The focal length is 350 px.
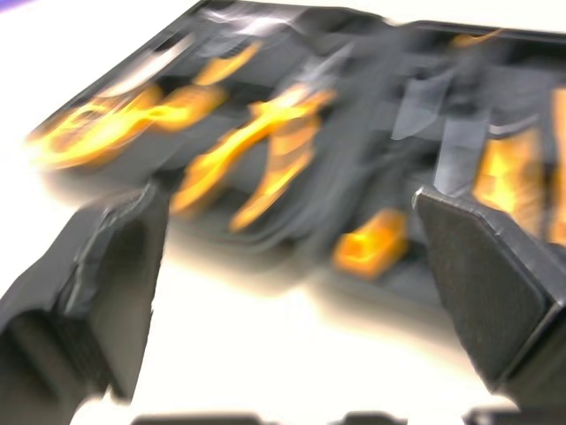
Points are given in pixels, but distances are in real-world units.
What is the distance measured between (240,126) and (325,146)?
0.055 m

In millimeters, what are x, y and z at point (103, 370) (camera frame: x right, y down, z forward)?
(-34, 30, 63)

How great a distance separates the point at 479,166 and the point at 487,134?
2.7 cm

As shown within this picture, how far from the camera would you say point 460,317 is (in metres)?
0.081

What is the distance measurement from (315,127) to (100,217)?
0.533 feet

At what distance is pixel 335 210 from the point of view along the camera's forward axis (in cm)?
16.9

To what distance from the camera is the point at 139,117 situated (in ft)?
0.783

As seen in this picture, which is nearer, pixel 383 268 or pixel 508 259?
pixel 508 259

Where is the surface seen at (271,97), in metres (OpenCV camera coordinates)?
(-0.008, -0.077, 0.236)

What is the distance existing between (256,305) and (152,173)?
0.098m

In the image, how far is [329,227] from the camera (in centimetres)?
16.3

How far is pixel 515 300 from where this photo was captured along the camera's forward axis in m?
0.062

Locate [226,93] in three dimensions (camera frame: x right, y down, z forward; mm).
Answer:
(-40, -83, 246)

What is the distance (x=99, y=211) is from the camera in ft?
0.227

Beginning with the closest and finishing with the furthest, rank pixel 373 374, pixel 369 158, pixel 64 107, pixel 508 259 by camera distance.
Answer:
pixel 508 259
pixel 373 374
pixel 369 158
pixel 64 107

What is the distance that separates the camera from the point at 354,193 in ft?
0.573

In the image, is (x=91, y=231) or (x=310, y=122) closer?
(x=91, y=231)

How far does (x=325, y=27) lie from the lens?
11.60 inches

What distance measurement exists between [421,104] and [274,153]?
0.326ft

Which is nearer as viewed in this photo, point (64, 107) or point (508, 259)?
point (508, 259)

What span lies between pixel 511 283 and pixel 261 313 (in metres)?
0.123

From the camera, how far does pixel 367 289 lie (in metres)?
0.153

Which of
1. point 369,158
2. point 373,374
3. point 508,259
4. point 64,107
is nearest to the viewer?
point 508,259
